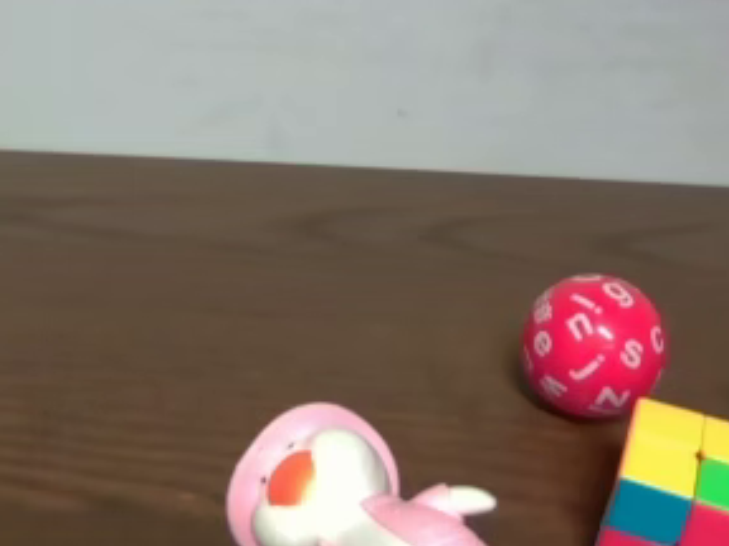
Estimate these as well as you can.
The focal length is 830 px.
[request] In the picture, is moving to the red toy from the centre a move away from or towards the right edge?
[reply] Towards.
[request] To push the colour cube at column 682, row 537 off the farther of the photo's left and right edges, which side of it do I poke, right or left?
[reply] Right.
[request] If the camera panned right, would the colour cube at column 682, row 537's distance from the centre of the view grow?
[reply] No.
